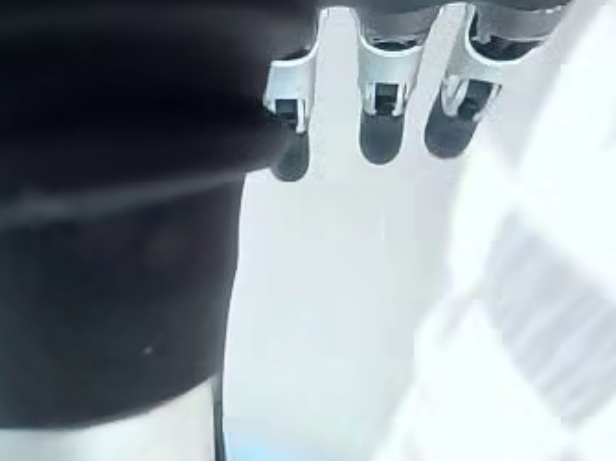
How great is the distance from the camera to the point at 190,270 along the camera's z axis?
0.062 m

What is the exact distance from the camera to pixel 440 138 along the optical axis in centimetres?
17.5

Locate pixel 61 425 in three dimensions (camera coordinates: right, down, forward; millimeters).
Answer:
(-28, 22, 61)

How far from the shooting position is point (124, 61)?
5.2cm

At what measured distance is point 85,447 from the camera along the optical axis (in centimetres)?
6.2

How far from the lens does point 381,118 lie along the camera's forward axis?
0.174 metres

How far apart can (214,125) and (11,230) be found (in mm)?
21

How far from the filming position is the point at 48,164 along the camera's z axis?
5.0 cm

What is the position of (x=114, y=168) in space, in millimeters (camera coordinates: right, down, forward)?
(-18, -6, 52)

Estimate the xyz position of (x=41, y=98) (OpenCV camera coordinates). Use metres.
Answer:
(-0.023, -0.011, 0.050)

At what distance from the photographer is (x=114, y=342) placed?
6.0 cm

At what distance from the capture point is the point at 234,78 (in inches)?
2.36

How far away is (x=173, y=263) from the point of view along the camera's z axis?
0.060 metres
